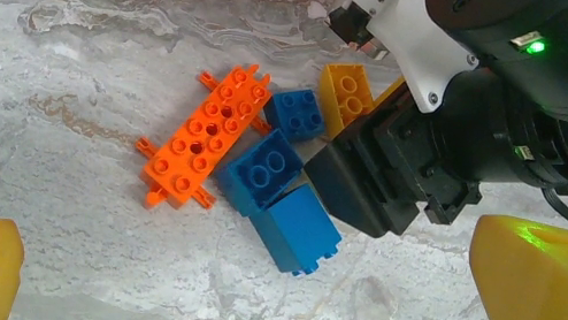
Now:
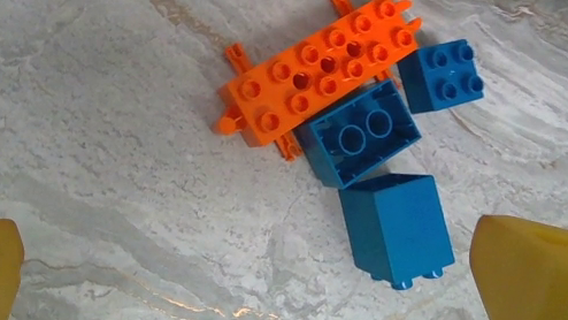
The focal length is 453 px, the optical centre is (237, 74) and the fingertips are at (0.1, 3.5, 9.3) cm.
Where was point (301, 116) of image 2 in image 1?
[204, 172]
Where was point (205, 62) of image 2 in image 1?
[121, 157]
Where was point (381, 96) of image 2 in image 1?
[272, 142]
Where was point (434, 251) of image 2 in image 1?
[322, 235]
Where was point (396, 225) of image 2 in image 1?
[291, 226]
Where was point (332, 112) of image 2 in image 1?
[237, 161]
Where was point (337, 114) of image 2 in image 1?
[244, 162]
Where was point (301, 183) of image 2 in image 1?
[220, 223]
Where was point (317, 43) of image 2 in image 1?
[199, 116]
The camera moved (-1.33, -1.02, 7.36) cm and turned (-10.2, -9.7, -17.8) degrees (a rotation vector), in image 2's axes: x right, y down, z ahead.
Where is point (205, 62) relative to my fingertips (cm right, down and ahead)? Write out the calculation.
Match in image 1: (121, 157)
Lens distortion: small
Corrected for the turn = (121, 157) rotated by (10.2, 9.7, 17.8) degrees = (193, 49)
Parallax in y = 49 − 62 = -13 px
Pixels from centre = 49 − 74 = -25 px
Depth = (focal length × move down − pixels from centre × move ahead) ÷ parallax = (453 × (-1.02) − (-25) × 7.36) ÷ (-13) = (-462.06 − (-184)) ÷ (-13) = -278.06 ÷ (-13) = 21.4 cm
Right of the camera = (x − centre x) × depth ÷ focal length = (205 − 237) × 21.4 ÷ 453 = -1.5 cm
Down from the camera = (y − centre y) × depth ÷ focal length = (62 − 74) × 21.4 ÷ 453 = -0.6 cm
Offset = (right, down, depth) − fingertips = (-1.5, -0.6, 21.4) − (0.1, 3.5, 9.3) = (-1.6, -4.1, 12.1) cm
Between the fingers? no
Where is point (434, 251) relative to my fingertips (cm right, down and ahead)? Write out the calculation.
Match in image 1: (322, 235)
Lens distortion: small
Corrected for the turn = (322, 235) rotated by (10.2, 9.7, 17.8) degrees = (356, 183)
Parallax in x = 356 − 434 = -78 px
Pixels from centre = 356 − 237 = 119 px
Depth = (focal length × move right − pixels from centre × move ahead) ÷ parallax = (453 × (-1.33) − 119 × 7.36) ÷ (-78) = (-602.49 − 875.84) ÷ (-78) = -1478.33 ÷ (-78) = 19.0 cm
Right of the camera = (x − centre x) × depth ÷ focal length = (434 − 237) × 19.0 ÷ 453 = 8.3 cm
Down from the camera = (y − centre y) × depth ÷ focal length = (251 − 74) × 19.0 ÷ 453 = 7.4 cm
Offset = (right, down, depth) − fingertips = (8.3, 7.4, 19.0) − (0.1, 3.5, 9.3) = (8.2, 3.9, 9.7) cm
Between the fingers? no
